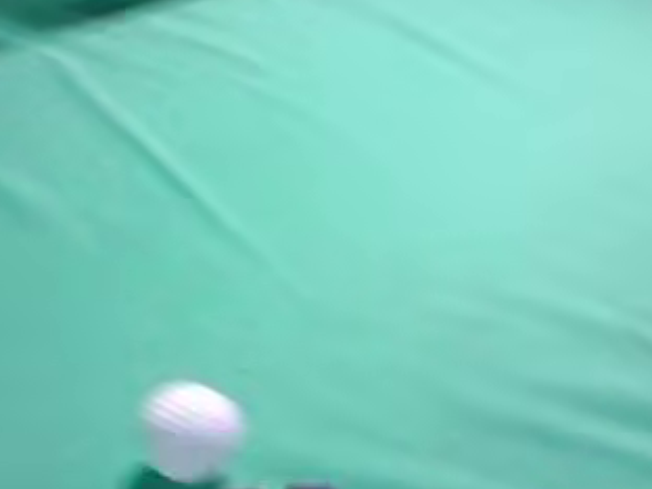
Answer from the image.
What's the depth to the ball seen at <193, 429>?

0.397 m

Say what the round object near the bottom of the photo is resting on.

a wrinkled green cloth

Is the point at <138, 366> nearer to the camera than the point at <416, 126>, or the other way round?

the point at <138, 366>

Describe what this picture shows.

A blurry close view of a small whitish, slightly pink-tinted ball on a wrinkled green cloth, with a dark area in the top left corner.

